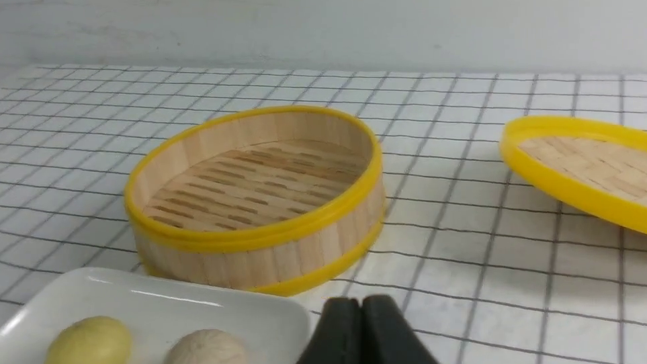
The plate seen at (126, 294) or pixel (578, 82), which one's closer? the plate seen at (126, 294)
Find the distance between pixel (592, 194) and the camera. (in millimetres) 354 millimetres
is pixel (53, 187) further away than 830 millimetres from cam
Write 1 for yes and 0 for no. 0
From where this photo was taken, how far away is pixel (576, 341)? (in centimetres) 37.8 centimetres
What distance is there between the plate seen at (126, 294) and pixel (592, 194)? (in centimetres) 32.4 centimetres
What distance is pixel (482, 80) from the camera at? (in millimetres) 715 millimetres
